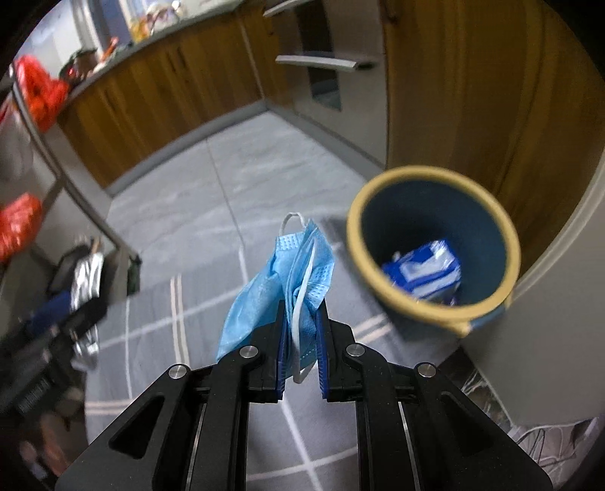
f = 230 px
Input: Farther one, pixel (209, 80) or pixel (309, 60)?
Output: pixel (209, 80)
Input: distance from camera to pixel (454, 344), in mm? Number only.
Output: 401
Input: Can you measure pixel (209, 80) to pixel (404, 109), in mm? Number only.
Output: 1186
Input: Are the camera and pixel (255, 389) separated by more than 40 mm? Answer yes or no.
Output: yes
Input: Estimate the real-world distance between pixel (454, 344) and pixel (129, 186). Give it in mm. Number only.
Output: 1790
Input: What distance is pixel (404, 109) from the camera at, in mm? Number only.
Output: 396
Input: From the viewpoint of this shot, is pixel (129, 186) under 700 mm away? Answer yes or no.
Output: no
